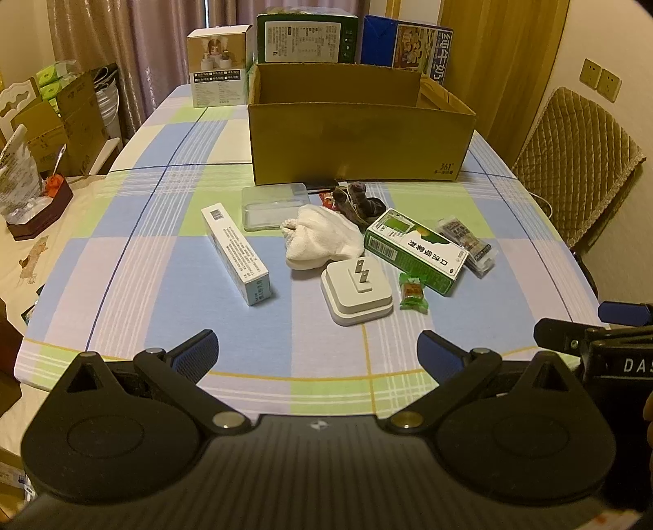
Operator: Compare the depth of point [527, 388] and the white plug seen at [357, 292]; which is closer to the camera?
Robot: That would be point [527, 388].
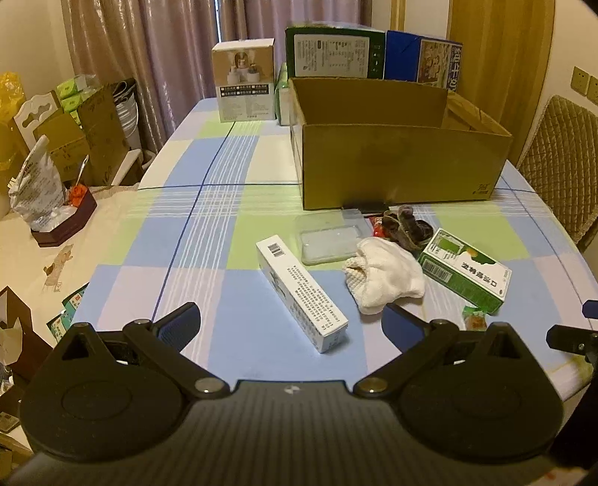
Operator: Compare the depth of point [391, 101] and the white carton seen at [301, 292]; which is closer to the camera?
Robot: That would be the white carton seen at [301, 292].
